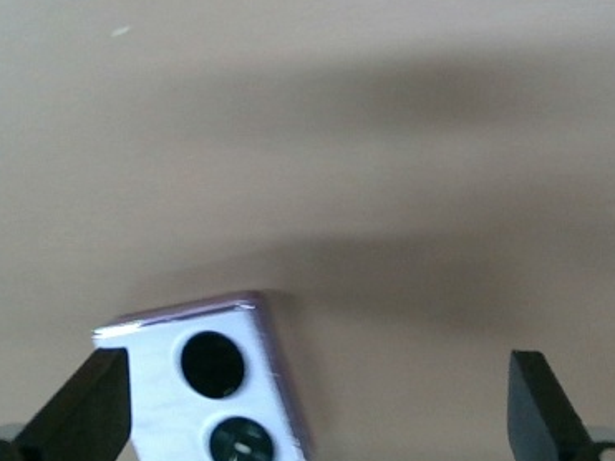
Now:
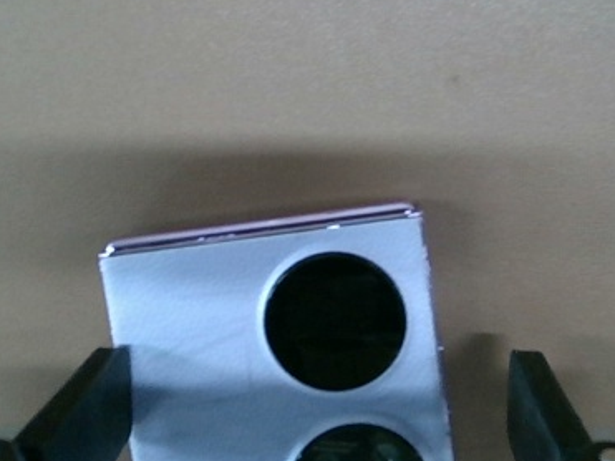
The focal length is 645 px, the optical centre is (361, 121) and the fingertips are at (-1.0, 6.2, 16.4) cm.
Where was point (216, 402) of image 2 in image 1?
[162, 406]
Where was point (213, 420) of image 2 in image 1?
[163, 415]
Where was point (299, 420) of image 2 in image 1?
[203, 414]
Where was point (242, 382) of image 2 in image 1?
[173, 396]
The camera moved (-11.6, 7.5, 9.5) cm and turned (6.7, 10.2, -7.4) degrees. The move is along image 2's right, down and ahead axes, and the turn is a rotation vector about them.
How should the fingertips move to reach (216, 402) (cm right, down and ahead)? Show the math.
Match in image 1: (162, 406)
Lens distortion: small
Corrected for the turn = (162, 406) rotated by (-6.7, -10.2, 7.4) degrees = (-37, 490)
Parallax in x = -37 − 216 = -253 px
Pixels from centre = -37 − 361 = -398 px
Depth = (focal length × move right − pixels from centre × move ahead) / parallax = (645 × (-11.6) − (-398) × 9.5) / (-253) = (-7482 − (-3781)) / (-253) = -3701 / (-253) = 14.6 cm
Right of the camera = (x − centre x) × depth / focal length = (216 − 361) × 14.6 / 645 = -3.3 cm
Down from the camera = (y − centre y) × depth / focal length = (402 − 121) × 14.6 / 645 = 6.4 cm
Offset = (right, down, depth) − fingertips = (-3.3, 6.4, 14.6) − (-1.0, 6.2, 16.4) = (-2.3, 0.2, -1.8) cm
Would the fingertips close on that exact spot? maybe
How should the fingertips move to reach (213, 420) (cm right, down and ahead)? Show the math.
Match in image 1: (163, 415)
Lens distortion: small
Corrected for the turn = (163, 415) rotated by (-6.7, -10.2, 7.4) degrees = (-38, 501)
Parallax in x = -38 − 213 = -251 px
Pixels from centre = -38 − 361 = -399 px
Depth = (focal length × move right − pixels from centre × move ahead) / parallax = (645 × (-11.6) − (-399) × 9.5) / (-251) = (-7482 − (-3790.5)) / (-251) = -3691.5 / (-251) = 14.7 cm
Right of the camera = (x − centre x) × depth / focal length = (213 − 361) × 14.7 / 645 = -3.4 cm
Down from the camera = (y − centre y) × depth / focal length = (420 − 121) × 14.7 / 645 = 6.8 cm
Offset = (right, down, depth) − fingertips = (-3.4, 6.8, 14.7) − (-1.0, 6.2, 16.4) = (-2.4, 0.6, -1.7) cm
Would the fingertips close on that exact spot? maybe
